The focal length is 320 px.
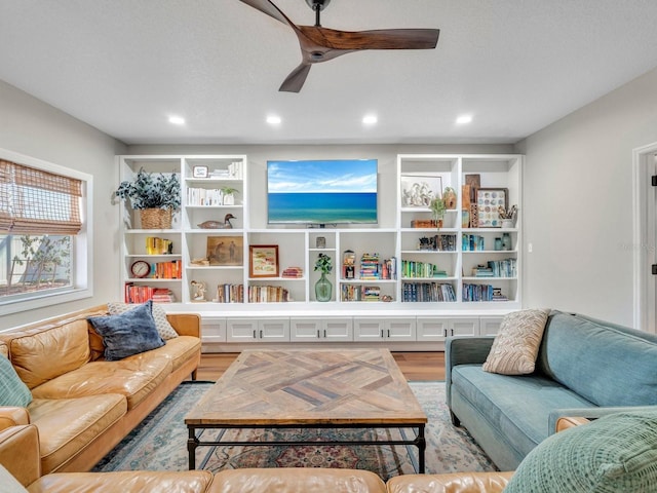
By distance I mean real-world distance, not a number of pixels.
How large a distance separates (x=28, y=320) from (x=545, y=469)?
3714 millimetres

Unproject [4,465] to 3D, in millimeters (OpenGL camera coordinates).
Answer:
(-1142, -773, -1146)

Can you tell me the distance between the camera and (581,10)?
72.7 inches

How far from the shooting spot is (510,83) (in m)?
2.69

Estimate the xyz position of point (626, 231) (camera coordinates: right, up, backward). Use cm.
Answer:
(252, 13, -274)

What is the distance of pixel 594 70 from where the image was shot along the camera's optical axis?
97.6 inches

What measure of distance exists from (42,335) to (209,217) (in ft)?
7.96

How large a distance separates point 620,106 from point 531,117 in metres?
0.78

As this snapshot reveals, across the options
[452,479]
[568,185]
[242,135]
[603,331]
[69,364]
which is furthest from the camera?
[242,135]

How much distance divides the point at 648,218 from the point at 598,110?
42.6 inches

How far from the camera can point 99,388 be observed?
82.3 inches

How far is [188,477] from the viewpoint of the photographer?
3.99 ft

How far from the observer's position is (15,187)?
2.75m

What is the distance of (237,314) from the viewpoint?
3.95m

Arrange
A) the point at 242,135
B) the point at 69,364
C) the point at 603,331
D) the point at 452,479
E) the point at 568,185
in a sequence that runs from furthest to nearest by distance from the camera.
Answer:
1. the point at 242,135
2. the point at 568,185
3. the point at 69,364
4. the point at 603,331
5. the point at 452,479

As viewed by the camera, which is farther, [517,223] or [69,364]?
[517,223]

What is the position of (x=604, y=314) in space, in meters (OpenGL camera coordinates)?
(2.51, -0.62, -2.96)

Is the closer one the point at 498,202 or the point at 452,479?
the point at 452,479

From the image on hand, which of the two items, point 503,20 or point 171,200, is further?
point 171,200

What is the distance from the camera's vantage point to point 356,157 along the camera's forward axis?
436 centimetres

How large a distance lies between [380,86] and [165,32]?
1623mm

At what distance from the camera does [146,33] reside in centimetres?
204

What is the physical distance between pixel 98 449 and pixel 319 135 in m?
3.52
